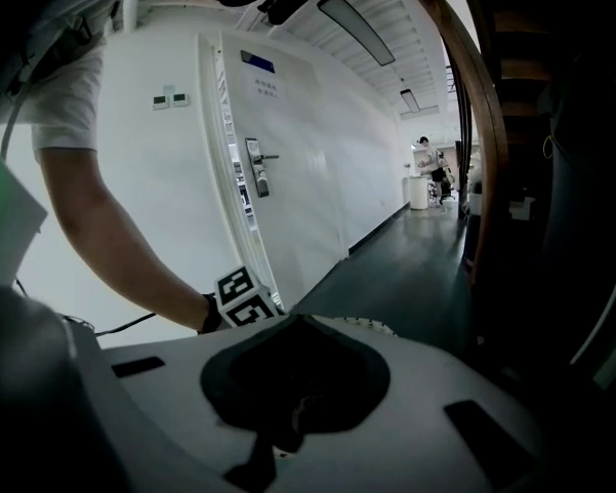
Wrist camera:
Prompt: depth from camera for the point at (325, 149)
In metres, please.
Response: Roughly 1.201 m.

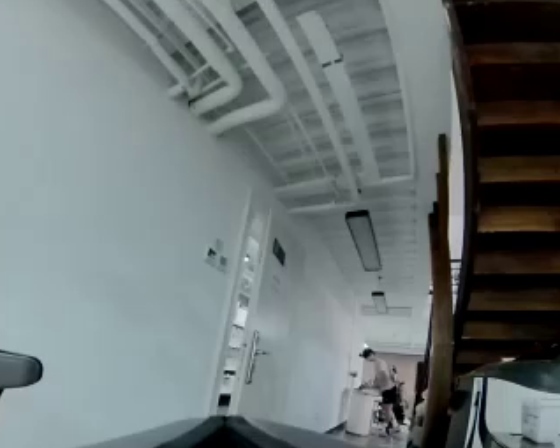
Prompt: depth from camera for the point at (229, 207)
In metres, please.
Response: Roughly 1.674 m.

